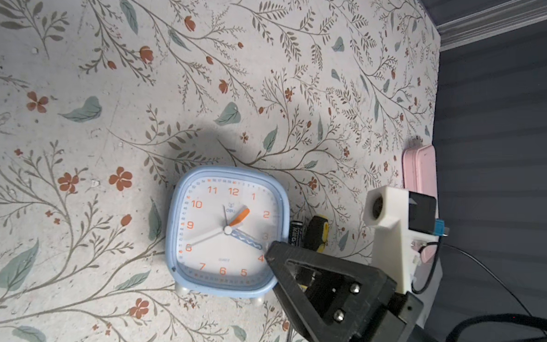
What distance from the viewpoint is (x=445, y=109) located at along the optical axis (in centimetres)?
76.3

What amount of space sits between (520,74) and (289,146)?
0.58 meters

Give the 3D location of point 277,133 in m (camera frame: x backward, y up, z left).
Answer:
(-0.348, 0.036, -0.002)

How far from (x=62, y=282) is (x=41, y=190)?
2.25 inches

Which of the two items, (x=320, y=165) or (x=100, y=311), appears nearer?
(x=100, y=311)

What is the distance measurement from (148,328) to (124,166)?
119 millimetres

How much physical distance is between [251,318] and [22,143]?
0.24 m

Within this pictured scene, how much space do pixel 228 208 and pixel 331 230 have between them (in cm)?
22.9

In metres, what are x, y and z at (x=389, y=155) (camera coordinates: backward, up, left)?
(-0.559, 0.021, -0.190)

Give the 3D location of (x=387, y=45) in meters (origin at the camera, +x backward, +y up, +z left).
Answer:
(-0.557, 0.186, -0.178)

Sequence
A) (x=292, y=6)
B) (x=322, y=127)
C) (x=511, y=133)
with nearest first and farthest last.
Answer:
(x=292, y=6)
(x=322, y=127)
(x=511, y=133)

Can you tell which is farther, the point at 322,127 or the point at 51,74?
the point at 322,127

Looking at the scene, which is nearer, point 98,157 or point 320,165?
point 98,157

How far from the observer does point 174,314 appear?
24.1 centimetres

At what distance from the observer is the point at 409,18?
0.63 meters

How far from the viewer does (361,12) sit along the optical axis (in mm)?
496

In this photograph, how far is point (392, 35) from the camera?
573mm

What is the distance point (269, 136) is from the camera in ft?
1.11

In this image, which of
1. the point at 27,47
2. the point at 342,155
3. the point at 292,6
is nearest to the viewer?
the point at 27,47

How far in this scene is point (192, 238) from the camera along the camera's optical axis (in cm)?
21.3

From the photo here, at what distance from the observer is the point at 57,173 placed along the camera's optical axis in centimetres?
18.6

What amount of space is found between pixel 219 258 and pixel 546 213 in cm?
64.7

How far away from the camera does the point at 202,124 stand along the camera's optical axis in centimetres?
27.4
